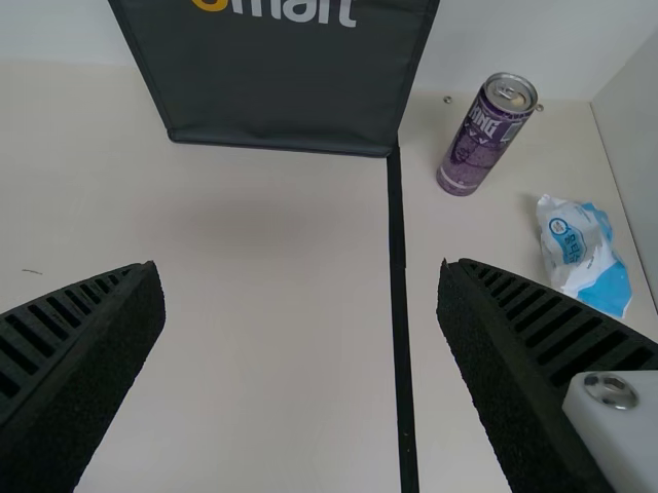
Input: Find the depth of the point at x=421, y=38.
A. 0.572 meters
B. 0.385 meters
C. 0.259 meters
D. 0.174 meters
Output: B
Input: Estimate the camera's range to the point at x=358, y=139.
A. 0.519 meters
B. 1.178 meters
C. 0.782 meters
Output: A
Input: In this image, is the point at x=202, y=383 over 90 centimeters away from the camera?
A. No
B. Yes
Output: A
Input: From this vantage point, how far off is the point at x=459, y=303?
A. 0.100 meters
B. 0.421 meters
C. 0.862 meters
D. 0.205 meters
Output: A
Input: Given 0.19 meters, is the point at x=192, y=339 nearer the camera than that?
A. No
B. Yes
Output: A
